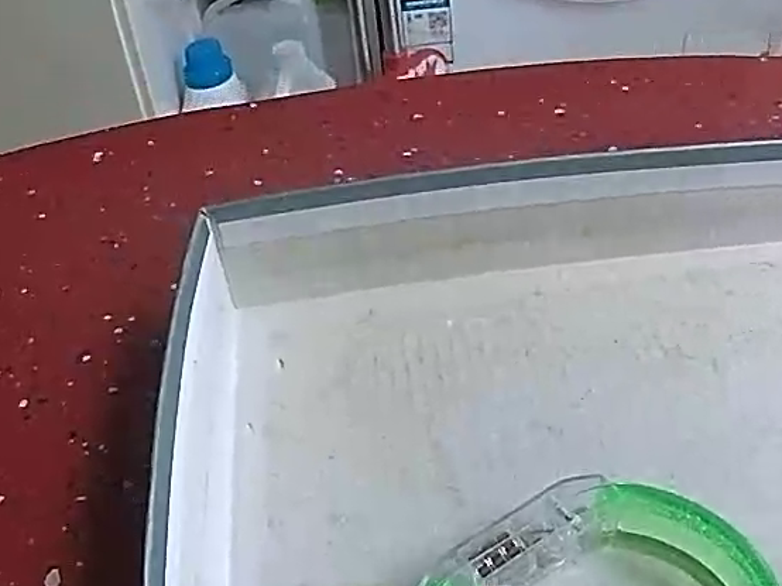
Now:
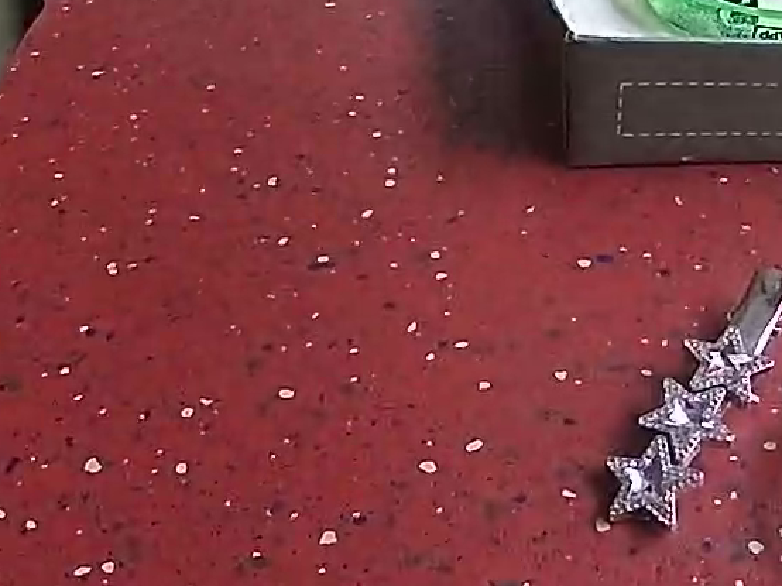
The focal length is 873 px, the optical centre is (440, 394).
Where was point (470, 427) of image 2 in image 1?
out of view
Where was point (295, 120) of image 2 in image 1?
out of view
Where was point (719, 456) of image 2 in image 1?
out of view
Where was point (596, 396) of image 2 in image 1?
out of view
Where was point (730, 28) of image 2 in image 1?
out of view
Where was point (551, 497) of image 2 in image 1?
out of view
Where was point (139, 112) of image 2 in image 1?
out of view
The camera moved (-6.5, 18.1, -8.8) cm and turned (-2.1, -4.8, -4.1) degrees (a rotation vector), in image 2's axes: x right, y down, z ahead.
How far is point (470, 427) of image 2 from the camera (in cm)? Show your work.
In image 1: out of view, so can't triangulate
Depth ≈ 16.5 cm
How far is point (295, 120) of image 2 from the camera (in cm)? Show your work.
In image 1: out of view, so can't triangulate
Depth ≈ 23.6 cm
